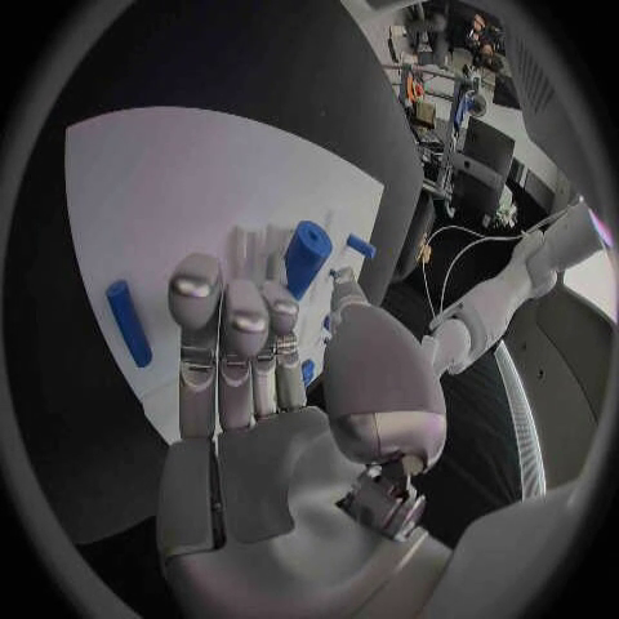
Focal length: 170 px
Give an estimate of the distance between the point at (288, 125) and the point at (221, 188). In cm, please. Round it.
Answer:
about 7 centimetres
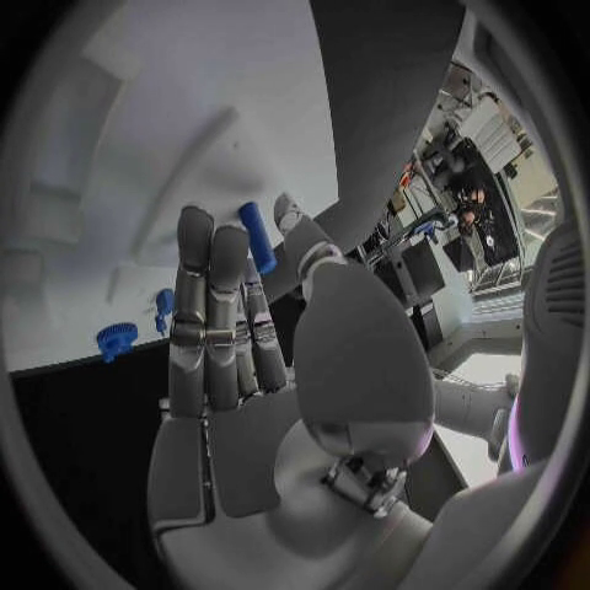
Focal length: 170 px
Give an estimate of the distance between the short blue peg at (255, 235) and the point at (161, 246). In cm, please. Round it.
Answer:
about 7 centimetres
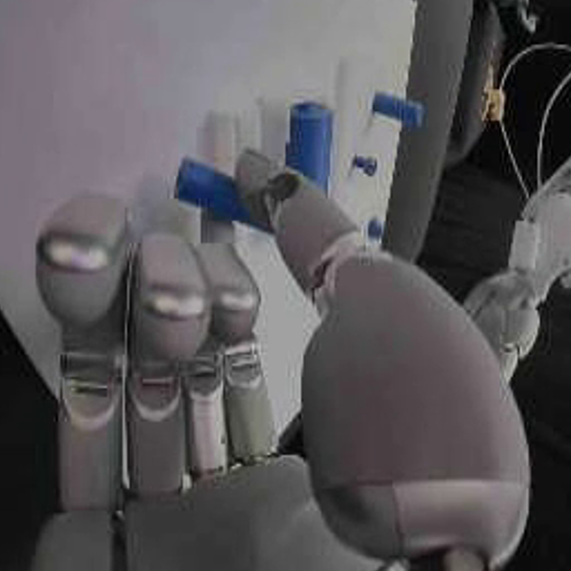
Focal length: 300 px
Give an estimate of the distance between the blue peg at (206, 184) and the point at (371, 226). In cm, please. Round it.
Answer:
about 24 centimetres
